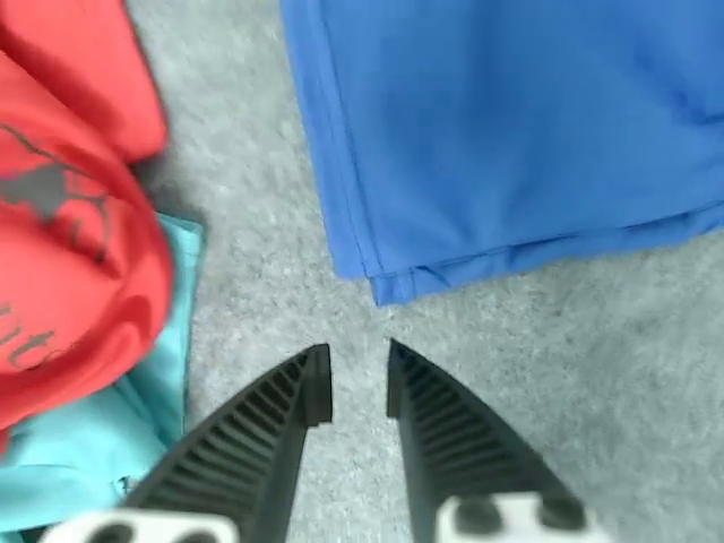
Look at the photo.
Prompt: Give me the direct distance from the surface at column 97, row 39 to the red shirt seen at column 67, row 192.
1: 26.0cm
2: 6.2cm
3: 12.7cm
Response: 2

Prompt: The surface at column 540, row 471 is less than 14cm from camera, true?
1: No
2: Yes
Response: 2

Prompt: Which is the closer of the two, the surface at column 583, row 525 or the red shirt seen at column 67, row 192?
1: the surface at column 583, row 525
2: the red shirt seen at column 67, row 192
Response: 1

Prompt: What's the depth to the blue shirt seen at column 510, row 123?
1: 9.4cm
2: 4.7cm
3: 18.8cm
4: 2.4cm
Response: 3

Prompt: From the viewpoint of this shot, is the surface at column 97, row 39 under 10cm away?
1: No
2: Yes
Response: 1

